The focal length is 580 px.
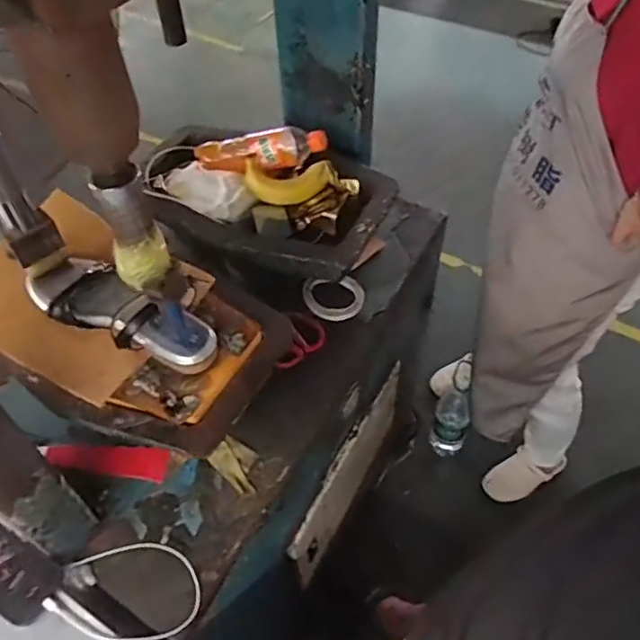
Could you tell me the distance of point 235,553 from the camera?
29.33 inches

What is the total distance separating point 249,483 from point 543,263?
0.602m

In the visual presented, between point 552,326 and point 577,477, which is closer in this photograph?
point 552,326

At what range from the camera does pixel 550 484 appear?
154.4 centimetres

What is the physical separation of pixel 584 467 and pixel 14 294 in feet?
4.587

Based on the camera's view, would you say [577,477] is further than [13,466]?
Yes

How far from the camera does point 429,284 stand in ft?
3.879

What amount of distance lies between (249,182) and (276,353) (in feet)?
0.921

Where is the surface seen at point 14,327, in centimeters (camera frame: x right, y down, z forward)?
(-42.3, 1.1, 81.0)

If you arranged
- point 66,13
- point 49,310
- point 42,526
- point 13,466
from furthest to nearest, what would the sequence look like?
1. point 49,310
2. point 42,526
3. point 13,466
4. point 66,13

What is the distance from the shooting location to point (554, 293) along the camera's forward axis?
1.018m

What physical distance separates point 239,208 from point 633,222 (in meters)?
0.594

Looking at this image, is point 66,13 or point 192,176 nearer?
point 66,13

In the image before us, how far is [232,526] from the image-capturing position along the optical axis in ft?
2.523

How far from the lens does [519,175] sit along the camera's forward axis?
972mm

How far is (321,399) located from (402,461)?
2.441 feet

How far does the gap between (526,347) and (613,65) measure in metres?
0.553

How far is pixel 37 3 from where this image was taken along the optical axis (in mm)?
349

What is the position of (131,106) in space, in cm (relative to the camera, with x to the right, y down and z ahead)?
(-15.4, -17.4, 47.8)

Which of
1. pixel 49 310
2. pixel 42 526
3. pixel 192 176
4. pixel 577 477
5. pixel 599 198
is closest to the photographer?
pixel 42 526

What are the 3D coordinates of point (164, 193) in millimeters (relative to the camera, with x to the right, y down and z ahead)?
(-246, -199, 922)

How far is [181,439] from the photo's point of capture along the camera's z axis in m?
0.674

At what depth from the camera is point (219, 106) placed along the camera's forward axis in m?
2.270
